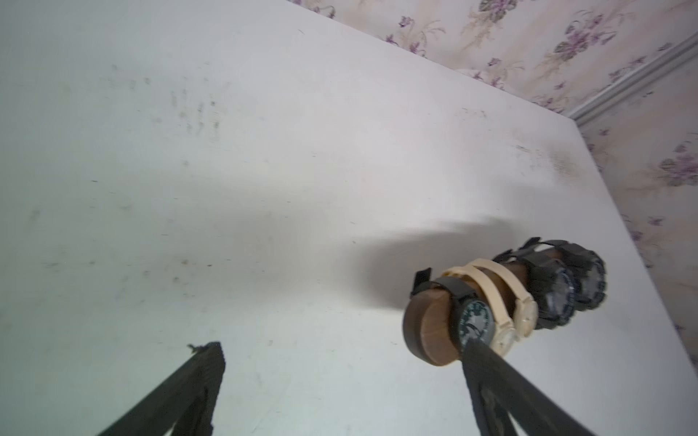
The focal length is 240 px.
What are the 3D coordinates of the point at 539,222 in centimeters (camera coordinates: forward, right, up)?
(42.1, 33.6, -1.2)

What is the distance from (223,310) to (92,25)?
310 mm

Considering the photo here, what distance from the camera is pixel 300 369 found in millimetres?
213

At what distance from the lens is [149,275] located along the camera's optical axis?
0.198 m

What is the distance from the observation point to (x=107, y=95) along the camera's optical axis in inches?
9.28

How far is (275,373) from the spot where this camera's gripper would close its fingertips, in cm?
14.4

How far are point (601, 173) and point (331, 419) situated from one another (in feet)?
2.783

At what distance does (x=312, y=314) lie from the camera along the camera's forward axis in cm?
23.2

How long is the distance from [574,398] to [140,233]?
1.699 ft

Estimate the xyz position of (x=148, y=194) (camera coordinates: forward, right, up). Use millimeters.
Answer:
(218, -175, 17)

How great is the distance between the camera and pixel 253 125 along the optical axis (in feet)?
0.927

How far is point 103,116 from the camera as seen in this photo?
227 millimetres

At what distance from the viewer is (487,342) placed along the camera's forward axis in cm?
18.3

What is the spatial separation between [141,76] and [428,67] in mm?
449

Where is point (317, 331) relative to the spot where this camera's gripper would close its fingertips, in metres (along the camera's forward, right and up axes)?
(0.133, -0.026, -0.052)

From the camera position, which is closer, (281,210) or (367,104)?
(281,210)

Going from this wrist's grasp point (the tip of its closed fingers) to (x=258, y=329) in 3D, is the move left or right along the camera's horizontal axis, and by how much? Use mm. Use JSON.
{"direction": "left", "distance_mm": 75}

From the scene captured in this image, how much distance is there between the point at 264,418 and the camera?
0.630ft

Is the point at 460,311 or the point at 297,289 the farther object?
the point at 297,289

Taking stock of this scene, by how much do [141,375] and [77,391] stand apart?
0.111 ft

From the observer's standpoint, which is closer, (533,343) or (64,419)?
(64,419)

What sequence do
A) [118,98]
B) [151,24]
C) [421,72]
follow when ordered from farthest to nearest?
[421,72] → [151,24] → [118,98]

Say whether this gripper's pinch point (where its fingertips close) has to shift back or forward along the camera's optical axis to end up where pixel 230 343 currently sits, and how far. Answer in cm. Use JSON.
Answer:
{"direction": "forward", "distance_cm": 10.6}

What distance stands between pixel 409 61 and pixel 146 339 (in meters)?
0.519

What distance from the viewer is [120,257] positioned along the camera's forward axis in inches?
7.67

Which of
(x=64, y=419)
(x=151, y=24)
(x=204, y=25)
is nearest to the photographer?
(x=64, y=419)

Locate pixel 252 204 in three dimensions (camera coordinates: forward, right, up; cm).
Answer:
(24.9, -9.4, 1.0)
